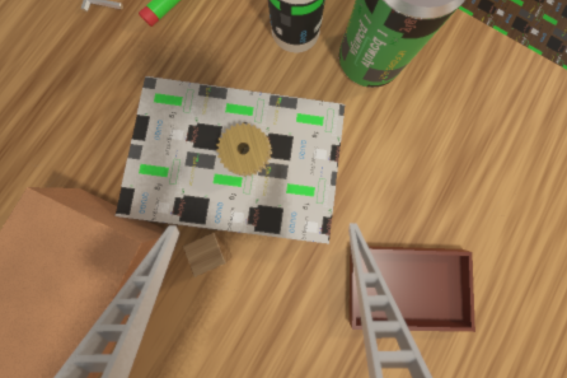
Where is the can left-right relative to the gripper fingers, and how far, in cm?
Something like 7.8 cm to the right.
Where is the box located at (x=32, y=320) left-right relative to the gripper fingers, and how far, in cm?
Something like 17.2 cm to the left.
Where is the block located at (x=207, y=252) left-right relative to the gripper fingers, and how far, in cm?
Something like 6.2 cm to the left.
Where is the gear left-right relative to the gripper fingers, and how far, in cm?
Something like 3.5 cm to the left.
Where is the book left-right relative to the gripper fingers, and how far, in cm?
Something like 5.6 cm to the left.
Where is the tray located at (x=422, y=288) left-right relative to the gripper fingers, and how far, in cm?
Something like 12.8 cm to the right.
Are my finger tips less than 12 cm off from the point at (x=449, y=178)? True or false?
False
